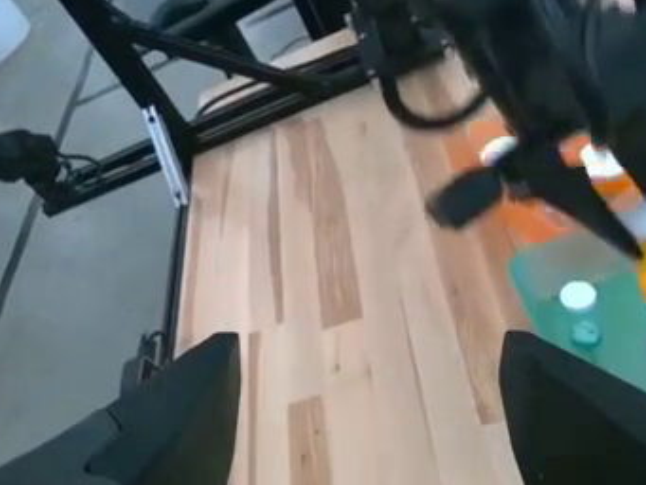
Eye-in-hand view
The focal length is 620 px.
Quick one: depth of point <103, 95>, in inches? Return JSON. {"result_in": 130.6}
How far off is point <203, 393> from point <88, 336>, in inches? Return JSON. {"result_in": 89.8}
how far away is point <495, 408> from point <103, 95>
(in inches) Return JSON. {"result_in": 127.9}
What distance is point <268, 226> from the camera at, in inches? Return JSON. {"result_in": 31.2}
